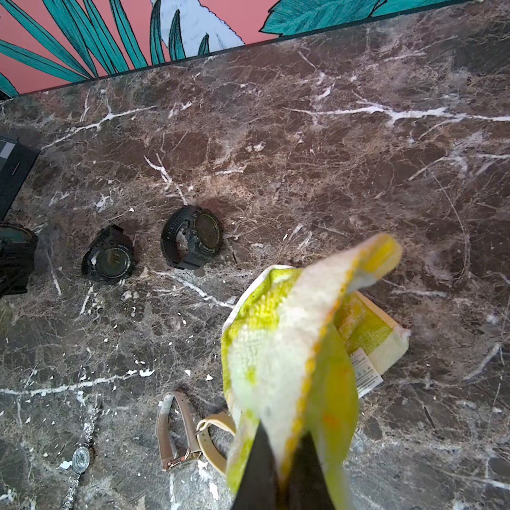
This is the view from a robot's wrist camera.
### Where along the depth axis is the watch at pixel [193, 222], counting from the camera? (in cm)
approximately 32.1cm

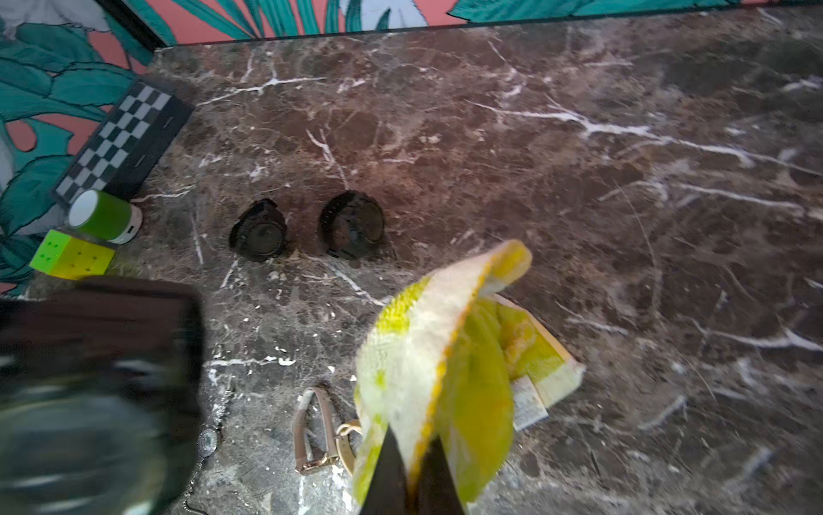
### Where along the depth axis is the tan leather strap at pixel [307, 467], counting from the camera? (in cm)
approximately 27.9cm

